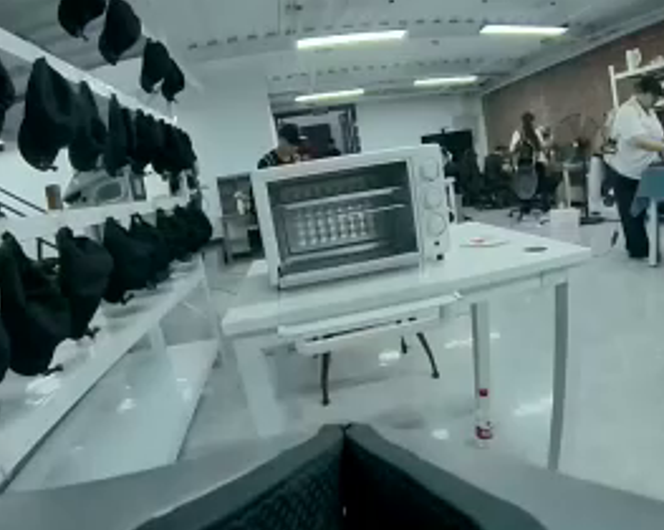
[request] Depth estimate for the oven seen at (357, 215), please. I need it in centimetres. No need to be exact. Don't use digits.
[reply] Eighty-five centimetres.
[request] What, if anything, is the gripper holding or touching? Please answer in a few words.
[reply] Nothing visible
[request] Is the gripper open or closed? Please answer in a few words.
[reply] It appears closed
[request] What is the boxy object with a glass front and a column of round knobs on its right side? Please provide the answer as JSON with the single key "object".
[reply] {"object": "toaster oven"}
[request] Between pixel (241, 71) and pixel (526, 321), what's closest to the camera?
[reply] Pixel (526, 321).
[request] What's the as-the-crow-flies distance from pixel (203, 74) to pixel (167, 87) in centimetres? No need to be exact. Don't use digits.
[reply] Three hundred forty-one centimetres.
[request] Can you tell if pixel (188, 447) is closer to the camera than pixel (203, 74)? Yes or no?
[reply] Yes.
